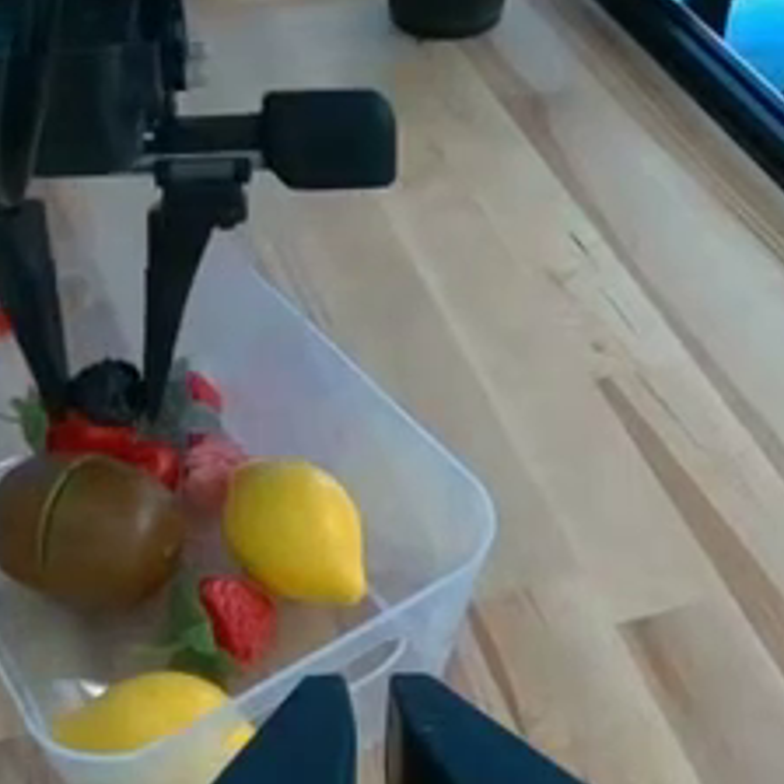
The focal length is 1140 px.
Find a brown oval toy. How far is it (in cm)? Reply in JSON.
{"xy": [82, 519], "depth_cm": 35.6}
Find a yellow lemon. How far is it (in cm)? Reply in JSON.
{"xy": [292, 512], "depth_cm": 33.1}
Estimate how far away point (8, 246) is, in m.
0.329
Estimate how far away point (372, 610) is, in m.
0.371
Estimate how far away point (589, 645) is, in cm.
38.1
